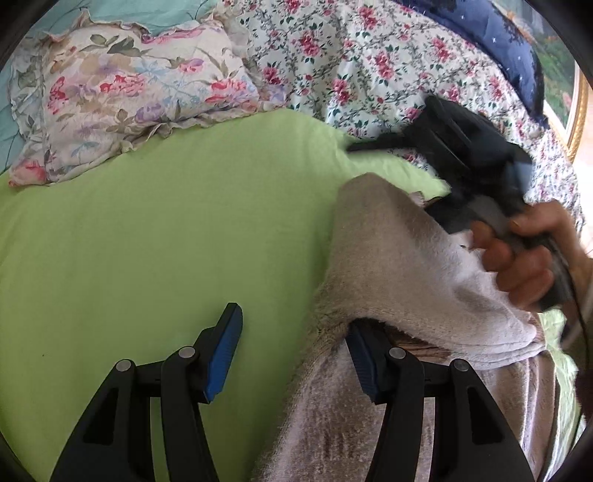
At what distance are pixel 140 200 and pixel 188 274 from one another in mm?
88

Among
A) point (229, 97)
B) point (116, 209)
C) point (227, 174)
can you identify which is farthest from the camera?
point (229, 97)

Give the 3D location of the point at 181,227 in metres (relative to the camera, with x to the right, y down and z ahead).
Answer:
(-0.081, -0.016, 0.154)

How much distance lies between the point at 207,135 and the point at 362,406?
31.0 cm

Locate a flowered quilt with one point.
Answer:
(370, 55)

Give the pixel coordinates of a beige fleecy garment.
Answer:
[389, 259]

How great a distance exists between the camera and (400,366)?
0.068 m

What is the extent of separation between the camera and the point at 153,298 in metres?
0.112

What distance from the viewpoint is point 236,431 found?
0.079 metres

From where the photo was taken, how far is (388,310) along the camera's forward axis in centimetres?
10.1

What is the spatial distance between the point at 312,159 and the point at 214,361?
0.260 meters

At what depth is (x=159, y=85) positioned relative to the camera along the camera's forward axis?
0.633 ft

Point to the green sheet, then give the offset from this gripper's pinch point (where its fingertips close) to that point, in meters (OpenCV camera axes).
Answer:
[166, 230], offset (-0.090, -0.048, 0.017)

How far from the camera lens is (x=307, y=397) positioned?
0.301 feet

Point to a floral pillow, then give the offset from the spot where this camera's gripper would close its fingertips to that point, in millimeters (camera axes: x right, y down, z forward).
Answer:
[122, 96], offset (-192, -208, 32)

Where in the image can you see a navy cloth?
(511, 44)

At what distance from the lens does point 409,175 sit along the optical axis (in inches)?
13.69

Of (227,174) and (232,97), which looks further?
(232,97)

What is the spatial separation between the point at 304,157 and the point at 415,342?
0.241m

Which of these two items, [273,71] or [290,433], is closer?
[290,433]

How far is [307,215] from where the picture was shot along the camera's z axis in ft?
0.665

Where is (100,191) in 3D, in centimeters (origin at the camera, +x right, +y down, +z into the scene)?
(-17.4, -5.2, 15.0)
